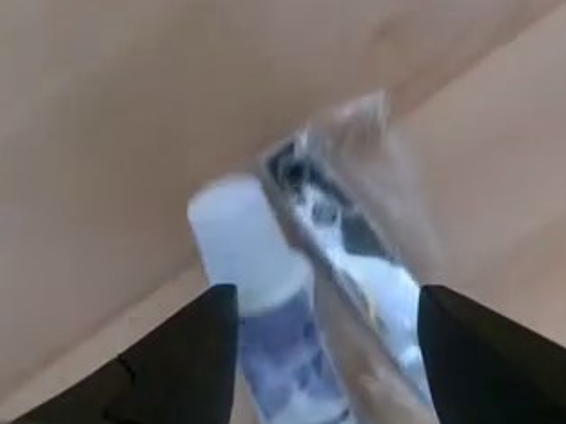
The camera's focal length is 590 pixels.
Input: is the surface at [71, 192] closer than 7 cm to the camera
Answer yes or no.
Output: no
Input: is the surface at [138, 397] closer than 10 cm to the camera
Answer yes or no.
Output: yes
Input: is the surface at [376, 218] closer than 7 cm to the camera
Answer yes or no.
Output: no
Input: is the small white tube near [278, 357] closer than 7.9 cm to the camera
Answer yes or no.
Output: no
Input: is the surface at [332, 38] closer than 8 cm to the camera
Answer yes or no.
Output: no
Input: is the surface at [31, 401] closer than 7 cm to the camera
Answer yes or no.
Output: no
